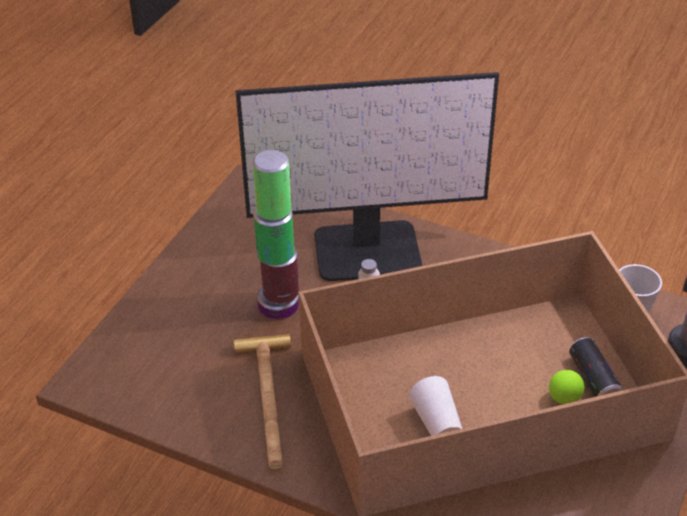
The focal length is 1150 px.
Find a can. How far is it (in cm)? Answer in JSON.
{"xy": [274, 239], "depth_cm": 220.0}
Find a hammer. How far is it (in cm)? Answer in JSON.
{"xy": [267, 388], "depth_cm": 217.9}
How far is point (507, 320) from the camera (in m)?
2.334
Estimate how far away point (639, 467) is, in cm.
206.6
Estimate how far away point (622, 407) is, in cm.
199.6
